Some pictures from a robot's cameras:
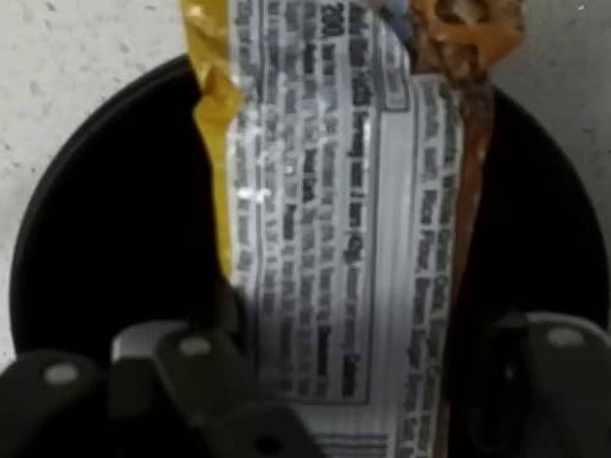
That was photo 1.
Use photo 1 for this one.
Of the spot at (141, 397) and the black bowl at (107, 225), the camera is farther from the black bowl at (107, 225).
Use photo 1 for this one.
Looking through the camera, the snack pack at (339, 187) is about 13.9 cm away.
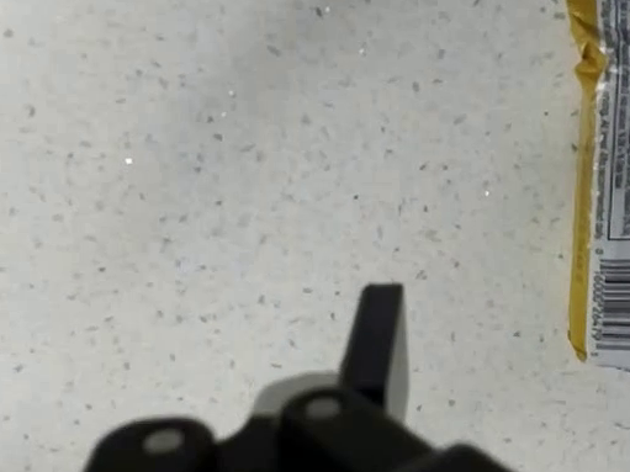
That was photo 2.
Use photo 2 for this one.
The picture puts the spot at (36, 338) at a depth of 32.9 cm.
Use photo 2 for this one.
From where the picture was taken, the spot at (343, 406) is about 11.4 cm away.
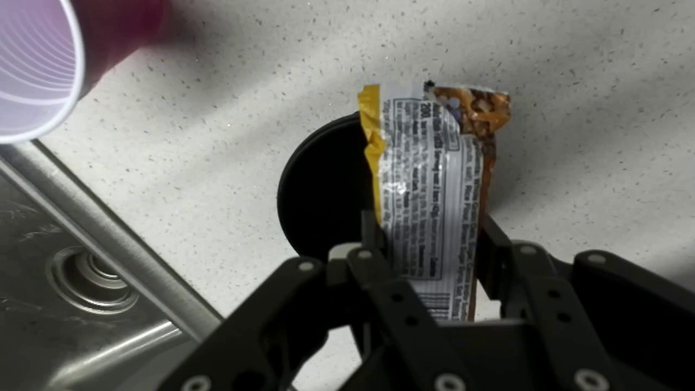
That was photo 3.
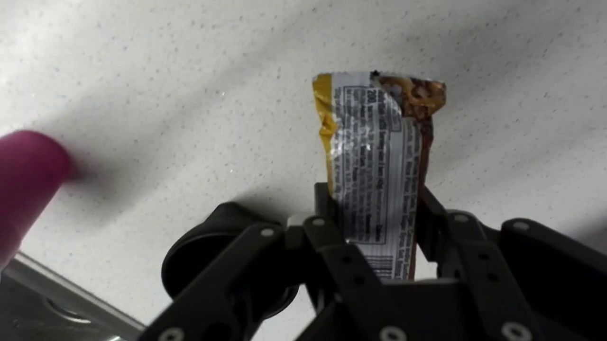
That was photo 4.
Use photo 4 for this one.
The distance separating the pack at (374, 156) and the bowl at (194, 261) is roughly 23.3 cm.
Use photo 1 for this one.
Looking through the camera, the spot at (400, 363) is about 15.0 cm away.
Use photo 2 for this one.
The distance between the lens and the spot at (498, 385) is 30.6 cm.
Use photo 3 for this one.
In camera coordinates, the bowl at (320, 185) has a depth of 23.9 cm.
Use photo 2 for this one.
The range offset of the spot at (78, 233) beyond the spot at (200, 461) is 19.8 cm.
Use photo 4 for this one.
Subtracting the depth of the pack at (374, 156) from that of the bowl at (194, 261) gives 17.5 cm.
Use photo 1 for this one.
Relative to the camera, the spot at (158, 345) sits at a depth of 12.8 cm.
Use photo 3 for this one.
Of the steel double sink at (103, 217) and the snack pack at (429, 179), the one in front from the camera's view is the snack pack.
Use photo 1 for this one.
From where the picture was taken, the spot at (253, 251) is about 14.3 cm away.
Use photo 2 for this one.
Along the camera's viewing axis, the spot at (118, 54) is 27.6 cm out.
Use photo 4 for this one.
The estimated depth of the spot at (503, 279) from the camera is 8.6 cm.
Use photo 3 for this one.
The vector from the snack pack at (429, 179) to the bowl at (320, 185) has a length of 11.3 cm.
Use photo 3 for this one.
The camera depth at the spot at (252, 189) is 30.9 cm.
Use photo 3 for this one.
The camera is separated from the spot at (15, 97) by 18.5 cm.
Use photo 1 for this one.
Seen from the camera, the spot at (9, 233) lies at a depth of 24.2 cm.
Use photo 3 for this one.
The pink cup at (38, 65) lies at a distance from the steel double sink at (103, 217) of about 15.4 cm.
